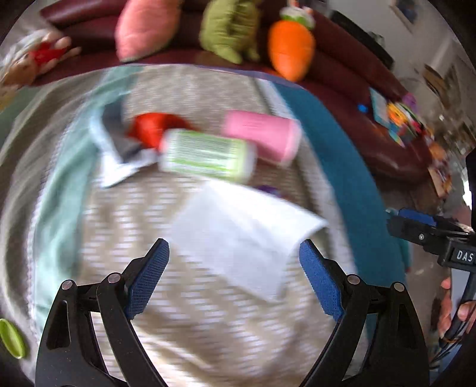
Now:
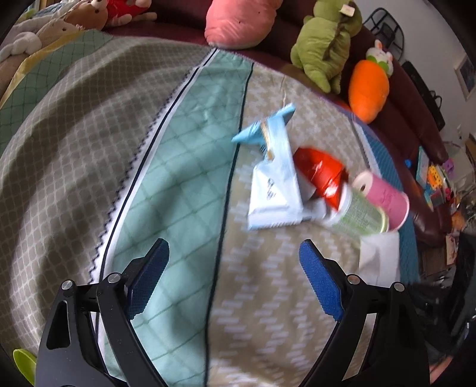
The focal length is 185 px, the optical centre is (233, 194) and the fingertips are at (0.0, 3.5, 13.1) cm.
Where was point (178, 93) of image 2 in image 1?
[73, 118]
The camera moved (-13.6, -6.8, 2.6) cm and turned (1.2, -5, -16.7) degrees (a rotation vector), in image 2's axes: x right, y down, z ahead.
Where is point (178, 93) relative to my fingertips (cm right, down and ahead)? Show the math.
Match in image 1: (73, 118)
Lens distortion: too large to triangulate
Estimated depth ≈ 20.4 cm
Right of the camera ≈ -7.0 cm
Down from the camera ≈ -12.9 cm
Offset = (right, down, depth) − fingertips = (-7.0, -12.9, 20.4) − (0.0, 3.5, 13.1) = (-7.0, -16.4, 7.3) cm
Would closing now pinch that exact spot? no
